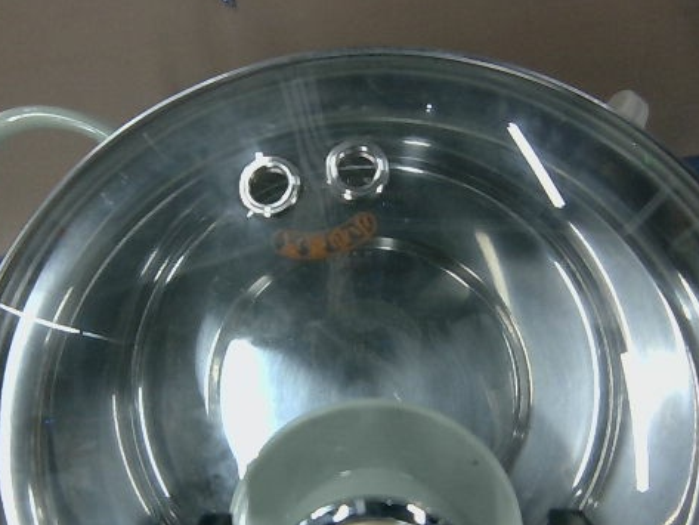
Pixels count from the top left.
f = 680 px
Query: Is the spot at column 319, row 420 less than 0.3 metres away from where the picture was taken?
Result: yep
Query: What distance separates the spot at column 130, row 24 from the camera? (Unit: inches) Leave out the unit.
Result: 12.1
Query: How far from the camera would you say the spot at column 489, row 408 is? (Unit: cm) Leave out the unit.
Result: 26.6
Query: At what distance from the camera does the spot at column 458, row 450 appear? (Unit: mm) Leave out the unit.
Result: 160
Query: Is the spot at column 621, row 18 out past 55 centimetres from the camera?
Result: nope
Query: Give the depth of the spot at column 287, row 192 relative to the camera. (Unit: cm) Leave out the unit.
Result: 22.6
